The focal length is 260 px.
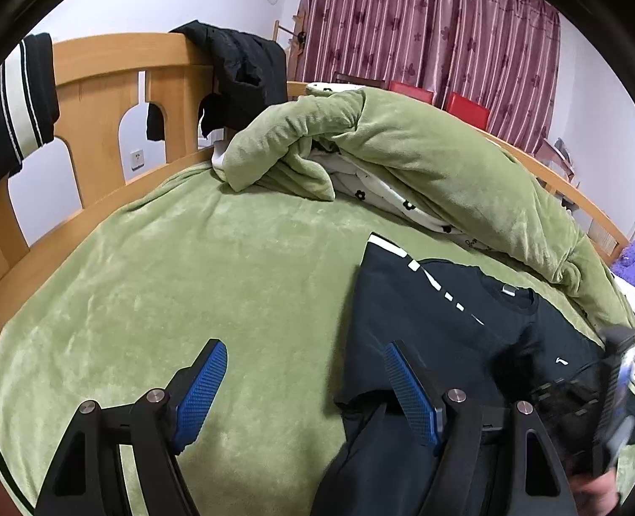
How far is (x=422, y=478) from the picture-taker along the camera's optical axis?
0.490ft

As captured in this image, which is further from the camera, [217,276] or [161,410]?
[217,276]

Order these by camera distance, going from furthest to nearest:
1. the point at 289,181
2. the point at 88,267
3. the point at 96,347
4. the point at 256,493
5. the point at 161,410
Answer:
1. the point at 289,181
2. the point at 88,267
3. the point at 96,347
4. the point at 256,493
5. the point at 161,410

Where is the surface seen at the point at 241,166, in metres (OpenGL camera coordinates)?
(-0.151, 0.187, -0.488)

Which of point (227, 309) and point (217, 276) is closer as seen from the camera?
point (227, 309)

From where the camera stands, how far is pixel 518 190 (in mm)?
430

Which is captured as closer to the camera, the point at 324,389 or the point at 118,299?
the point at 324,389

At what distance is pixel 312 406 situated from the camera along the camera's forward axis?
216 mm

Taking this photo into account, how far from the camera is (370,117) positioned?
0.461 m

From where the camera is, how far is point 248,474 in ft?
0.501

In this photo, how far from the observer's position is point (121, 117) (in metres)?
0.341

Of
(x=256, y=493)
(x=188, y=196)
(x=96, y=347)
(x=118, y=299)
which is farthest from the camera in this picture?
(x=188, y=196)

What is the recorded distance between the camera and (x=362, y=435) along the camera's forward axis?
0.184 meters

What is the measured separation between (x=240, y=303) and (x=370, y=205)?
0.395m

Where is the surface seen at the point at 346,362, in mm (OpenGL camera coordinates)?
(28, -98, -229)

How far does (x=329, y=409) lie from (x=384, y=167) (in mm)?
458

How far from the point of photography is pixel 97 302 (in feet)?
0.827

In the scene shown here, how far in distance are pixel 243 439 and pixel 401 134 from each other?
1.747 ft

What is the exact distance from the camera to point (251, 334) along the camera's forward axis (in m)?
0.273

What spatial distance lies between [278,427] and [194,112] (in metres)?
0.694

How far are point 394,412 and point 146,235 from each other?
0.455 meters

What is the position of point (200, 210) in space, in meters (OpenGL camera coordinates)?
(-0.226, 0.096, -0.463)

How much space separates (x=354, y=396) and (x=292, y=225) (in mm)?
332
